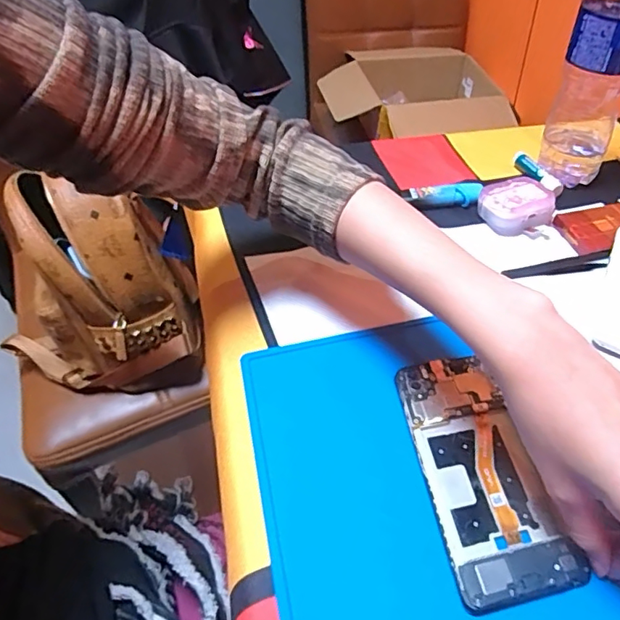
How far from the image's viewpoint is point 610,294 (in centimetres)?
38.4

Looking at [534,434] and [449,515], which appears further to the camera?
[449,515]

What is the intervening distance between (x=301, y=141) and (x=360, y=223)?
7.5 centimetres

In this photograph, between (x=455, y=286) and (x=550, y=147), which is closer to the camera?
(x=455, y=286)

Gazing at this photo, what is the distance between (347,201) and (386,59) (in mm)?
1056

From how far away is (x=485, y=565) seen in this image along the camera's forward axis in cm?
26.2

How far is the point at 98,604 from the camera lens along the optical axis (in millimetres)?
353

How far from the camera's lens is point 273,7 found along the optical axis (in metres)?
1.931

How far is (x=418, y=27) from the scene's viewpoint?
1.289 meters

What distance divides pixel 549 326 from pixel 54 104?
0.246m

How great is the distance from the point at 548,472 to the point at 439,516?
0.072m

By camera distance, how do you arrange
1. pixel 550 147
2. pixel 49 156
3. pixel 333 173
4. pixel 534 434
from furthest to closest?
pixel 550 147, pixel 333 173, pixel 49 156, pixel 534 434

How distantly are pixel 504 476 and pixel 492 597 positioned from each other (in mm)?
68

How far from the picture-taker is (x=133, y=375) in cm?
71.1

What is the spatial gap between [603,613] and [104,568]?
0.307 metres

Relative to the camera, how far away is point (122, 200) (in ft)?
1.972

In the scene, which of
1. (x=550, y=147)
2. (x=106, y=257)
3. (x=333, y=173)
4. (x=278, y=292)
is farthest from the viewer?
(x=106, y=257)

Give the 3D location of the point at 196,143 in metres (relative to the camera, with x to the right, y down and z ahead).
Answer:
(-0.059, -0.094, 0.309)

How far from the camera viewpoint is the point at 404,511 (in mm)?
293

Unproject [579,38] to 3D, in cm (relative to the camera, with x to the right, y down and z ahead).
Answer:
(23.5, -23.8, 41.7)

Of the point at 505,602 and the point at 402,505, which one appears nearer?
the point at 505,602

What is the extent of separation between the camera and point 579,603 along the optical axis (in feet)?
0.818

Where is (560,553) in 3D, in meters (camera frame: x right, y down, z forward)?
(0.133, 0.127, 0.261)
